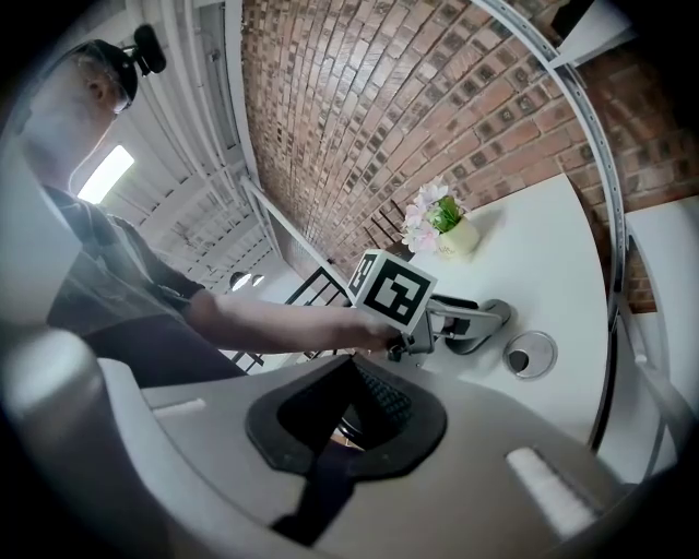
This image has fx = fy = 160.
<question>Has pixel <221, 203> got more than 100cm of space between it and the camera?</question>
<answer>yep</answer>
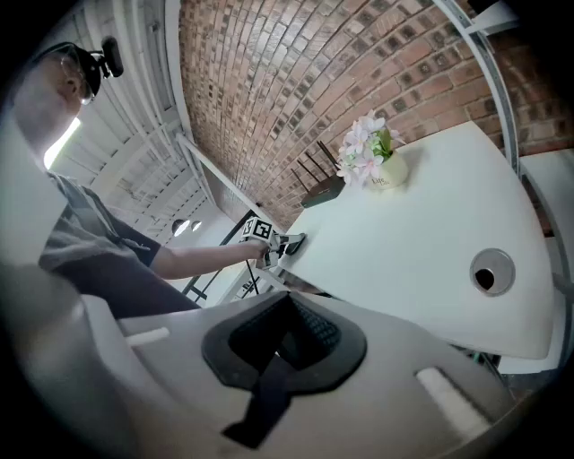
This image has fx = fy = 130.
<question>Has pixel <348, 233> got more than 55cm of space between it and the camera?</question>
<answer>nope</answer>
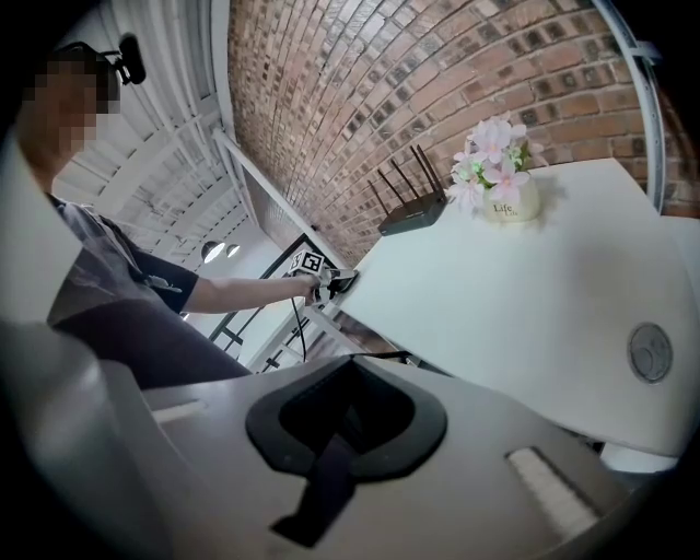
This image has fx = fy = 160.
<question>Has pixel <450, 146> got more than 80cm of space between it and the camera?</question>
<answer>nope</answer>
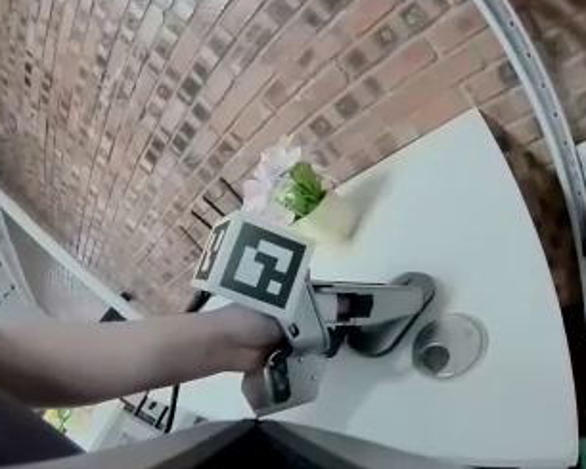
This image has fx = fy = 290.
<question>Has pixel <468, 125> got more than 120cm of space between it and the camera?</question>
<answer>nope</answer>
